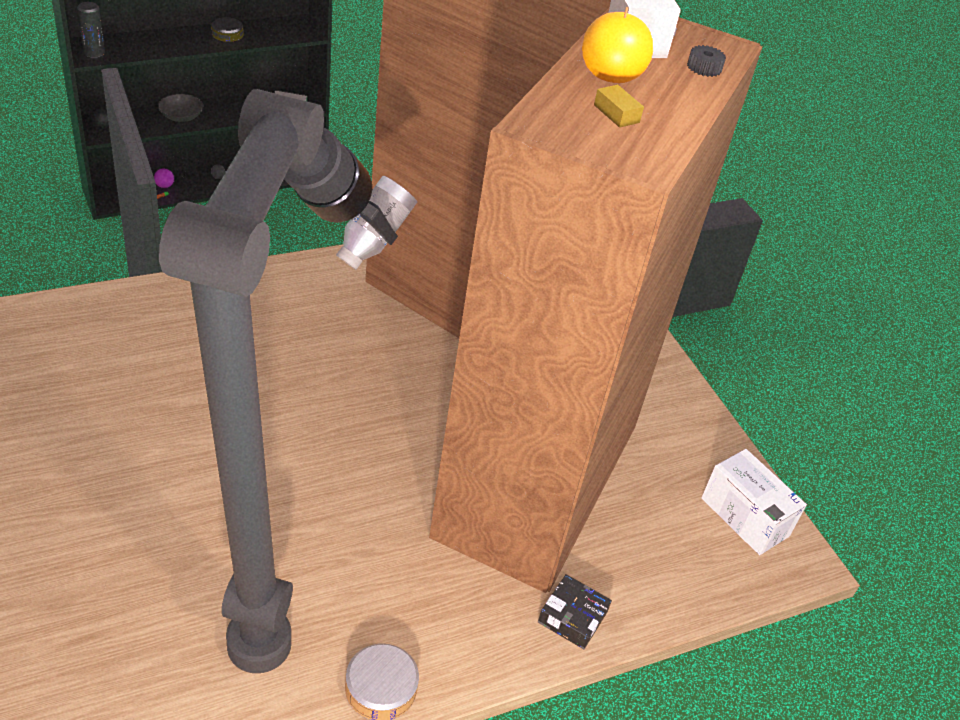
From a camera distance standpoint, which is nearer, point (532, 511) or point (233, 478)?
point (233, 478)

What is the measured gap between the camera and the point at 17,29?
378.1 cm

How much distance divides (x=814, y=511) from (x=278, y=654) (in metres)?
1.74

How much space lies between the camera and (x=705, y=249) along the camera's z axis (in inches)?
115.51

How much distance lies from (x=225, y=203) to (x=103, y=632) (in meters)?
0.69

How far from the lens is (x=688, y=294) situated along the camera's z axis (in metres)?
3.04

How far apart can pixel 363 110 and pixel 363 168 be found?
2639mm

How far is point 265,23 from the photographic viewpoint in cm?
304.8

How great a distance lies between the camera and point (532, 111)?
3.381 feet

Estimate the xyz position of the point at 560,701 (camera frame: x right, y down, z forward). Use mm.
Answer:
(164, 695, 2179)

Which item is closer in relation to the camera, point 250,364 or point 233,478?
point 250,364

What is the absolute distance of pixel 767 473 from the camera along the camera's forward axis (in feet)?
4.90

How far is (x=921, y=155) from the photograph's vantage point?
12.914 feet

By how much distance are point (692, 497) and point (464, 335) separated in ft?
1.77

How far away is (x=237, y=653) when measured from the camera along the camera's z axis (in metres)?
1.24

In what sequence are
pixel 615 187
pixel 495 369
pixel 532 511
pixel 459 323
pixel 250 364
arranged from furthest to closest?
pixel 459 323 → pixel 532 511 → pixel 495 369 → pixel 615 187 → pixel 250 364

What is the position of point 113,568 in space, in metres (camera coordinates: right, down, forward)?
(-0.459, 0.261, 1.339)
